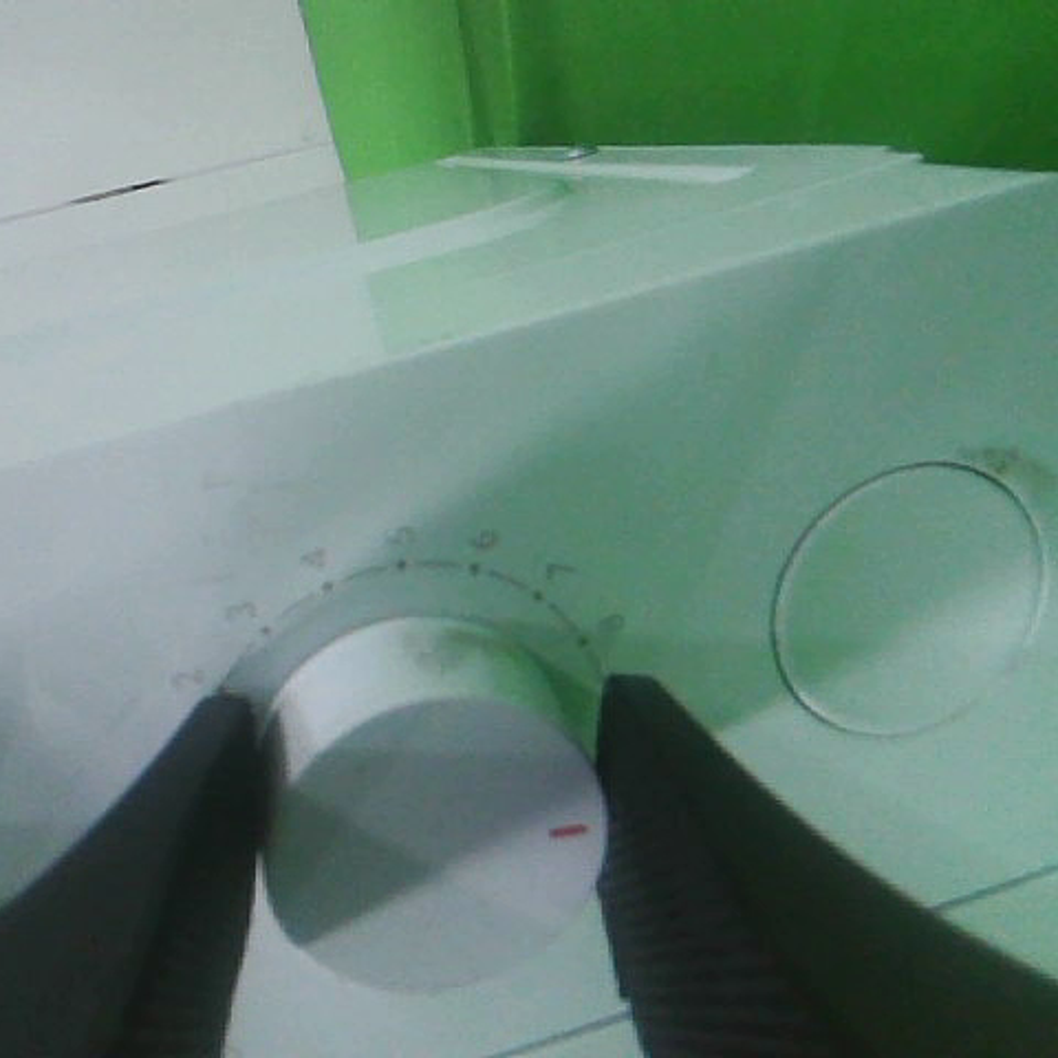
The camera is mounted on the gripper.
[request] would the round button at (x=909, y=596) be more than 76 mm across
(Y/N)
[reply] N
